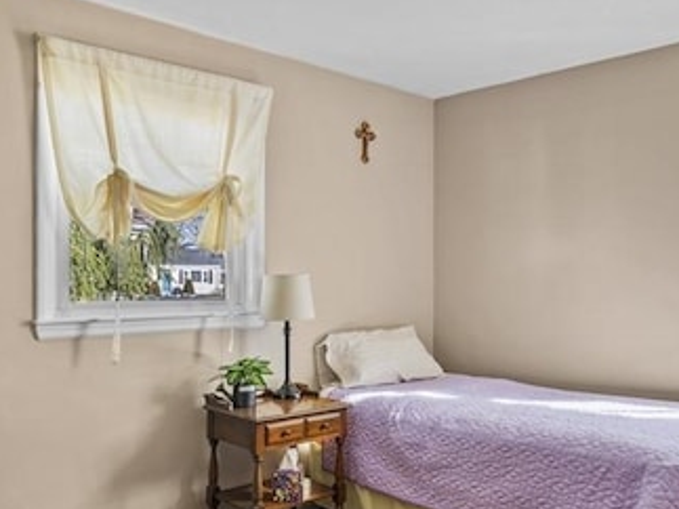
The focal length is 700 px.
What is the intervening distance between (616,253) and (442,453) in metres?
1.38

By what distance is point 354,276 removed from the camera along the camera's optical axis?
395cm

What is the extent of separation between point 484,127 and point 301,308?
166 centimetres

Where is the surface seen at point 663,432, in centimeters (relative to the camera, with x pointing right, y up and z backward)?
(118, -65, -244)

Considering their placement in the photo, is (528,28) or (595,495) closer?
(595,495)

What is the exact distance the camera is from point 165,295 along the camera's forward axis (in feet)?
10.9

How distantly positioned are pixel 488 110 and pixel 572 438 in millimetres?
2197

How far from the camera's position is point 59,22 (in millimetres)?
2994

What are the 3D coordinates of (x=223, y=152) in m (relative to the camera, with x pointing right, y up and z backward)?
(-0.53, 0.47, -3.38)

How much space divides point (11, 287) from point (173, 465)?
1.06 meters

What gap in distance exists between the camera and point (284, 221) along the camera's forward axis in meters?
3.66

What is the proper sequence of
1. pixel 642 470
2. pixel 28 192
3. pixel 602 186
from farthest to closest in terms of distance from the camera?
pixel 602 186 → pixel 28 192 → pixel 642 470

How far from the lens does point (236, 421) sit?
3.05 m

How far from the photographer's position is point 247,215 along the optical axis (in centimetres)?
340

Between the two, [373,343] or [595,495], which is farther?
[373,343]

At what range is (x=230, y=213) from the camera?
336cm

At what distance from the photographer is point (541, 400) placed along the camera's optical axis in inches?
123

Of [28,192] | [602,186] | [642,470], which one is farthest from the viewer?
[602,186]

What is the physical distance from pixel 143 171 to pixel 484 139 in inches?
78.0

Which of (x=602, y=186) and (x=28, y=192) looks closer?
(x=28, y=192)

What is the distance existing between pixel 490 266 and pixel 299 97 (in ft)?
4.68

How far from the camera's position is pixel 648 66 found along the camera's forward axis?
3341 mm

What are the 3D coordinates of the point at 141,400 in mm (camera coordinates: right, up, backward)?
(-867, -651, -3159)
